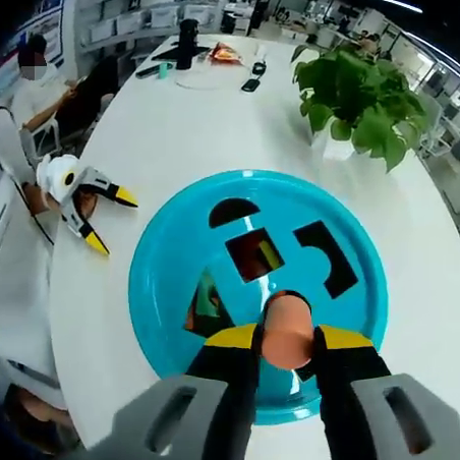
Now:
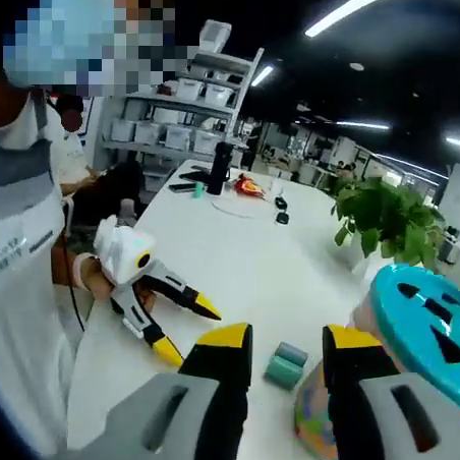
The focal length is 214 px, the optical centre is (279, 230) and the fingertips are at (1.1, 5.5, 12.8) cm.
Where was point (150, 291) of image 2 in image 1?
[92, 194]
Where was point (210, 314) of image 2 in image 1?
[129, 203]
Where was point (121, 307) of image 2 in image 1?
[66, 217]
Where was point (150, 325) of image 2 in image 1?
[82, 225]
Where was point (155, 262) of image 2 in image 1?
[86, 171]
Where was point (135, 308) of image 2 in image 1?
[74, 215]
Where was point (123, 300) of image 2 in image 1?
[66, 211]
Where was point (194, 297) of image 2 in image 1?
[115, 192]
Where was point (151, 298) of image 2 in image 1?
[92, 200]
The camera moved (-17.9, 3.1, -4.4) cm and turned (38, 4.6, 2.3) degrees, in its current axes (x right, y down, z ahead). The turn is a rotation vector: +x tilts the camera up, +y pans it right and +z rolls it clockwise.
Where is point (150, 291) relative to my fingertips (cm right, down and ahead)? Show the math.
Match in image 1: (92, 194)
Lens distortion: too large to triangulate
Depth ≈ 27.3 cm
Right of the camera ≈ -19.8 cm
Down from the camera ≈ 9.4 cm
Offset = (right, down, depth) - fingertips = (-19.8, 9.4, 27.3) - (1.1, 5.5, 12.8) = (-20.9, 3.9, 14.5) cm
Between the fingers? no
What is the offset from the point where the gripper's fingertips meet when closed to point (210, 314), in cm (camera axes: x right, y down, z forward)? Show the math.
Match in image 1: (129, 203)
Lens distortion: too large to triangulate
Depth ≈ 28.9 cm
Right of the camera ≈ -10.4 cm
Down from the camera ≈ 12.6 cm
Offset = (right, down, depth) - fingertips = (-10.4, 12.6, 28.9) - (1.1, 5.5, 12.8) = (-11.5, 7.1, 16.1) cm
Between the fingers? no
